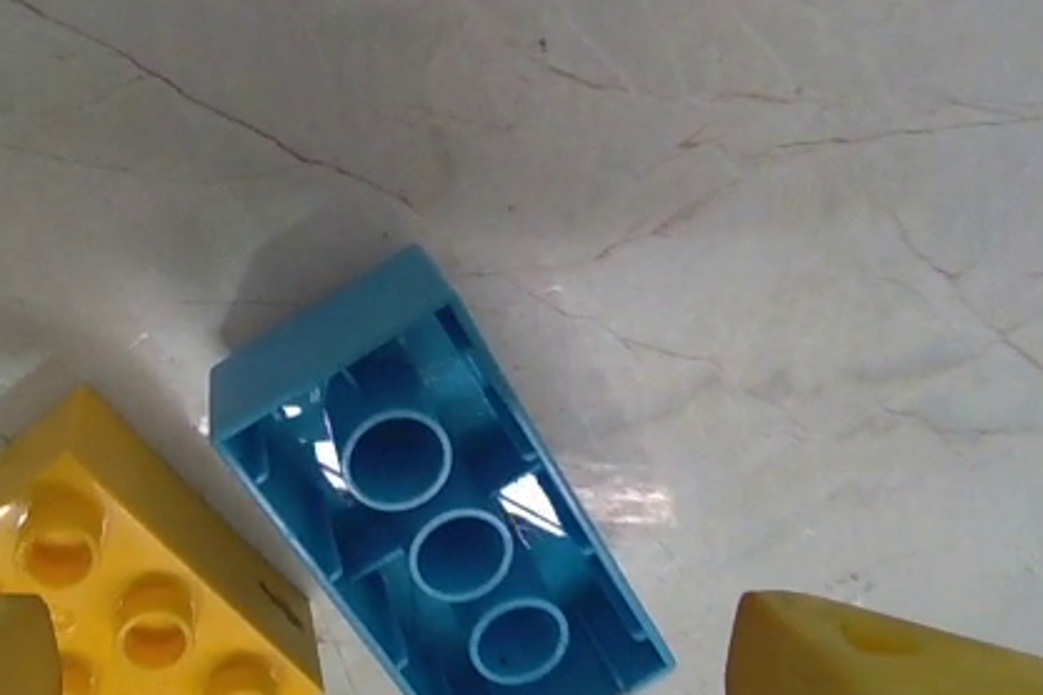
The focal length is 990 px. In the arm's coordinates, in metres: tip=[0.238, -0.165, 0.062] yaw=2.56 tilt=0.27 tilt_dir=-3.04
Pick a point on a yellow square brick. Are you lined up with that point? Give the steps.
Yellow square brick: pixel (111, 611)
Where the gripper would land: (341, 507)
Error right in the image ≈ -0.028 m
Error up in the image ≈ -0.011 m
Image right, in the arm's axes = (cos(yaw), sin(yaw)) = (cos(2.56), sin(2.56)) = (-0.836, 0.549)
Image up, in the arm's axes = (-sin(yaw), cos(yaw)) = (-0.549, -0.836)
Move = error right × image right + error up × image up = -0.028 × (-0.836, 0.549) + (-0.011) × (-0.549, -0.836) = (0.029, -0.006) m
Goal = tip + move = (0.238, -0.165) + (0.029, -0.006) = (0.267, -0.171) m
Length of the move = √(0.029² + (-0.006)²) = 0.030 m
Lined up (within 0.02 m)? 0.030 ≥ 0.02, so no
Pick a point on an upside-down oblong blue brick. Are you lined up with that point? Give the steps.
Upside-down oblong blue brick: pixel (448, 523)
Where the gripper would land: (341, 507)
Error right in the image ≈ 0.013 m
Error up in the image ≈ -0.003 m
Image right, in the arm's axes = (cos(yaw), sin(yaw)) = (cos(2.56), sin(2.56)) = (-0.836, 0.549)
Image up, in the arm's axes = (-sin(yaw), cos(yaw)) = (-0.549, -0.836)
Move = error right × image right + error up × image up = 0.013 × (-0.836, 0.549) + (-0.003) × (-0.549, -0.836) = (-0.009, 0.010) m
Goal = tip + move = (0.238, -0.165) + (-0.009, 0.010) = (0.229, -0.155) m
Length of the move = √((-0.009)² + 0.010²) = 0.013 m
Lined up (within 0.02 m)? 0.013 < 0.02, so yes
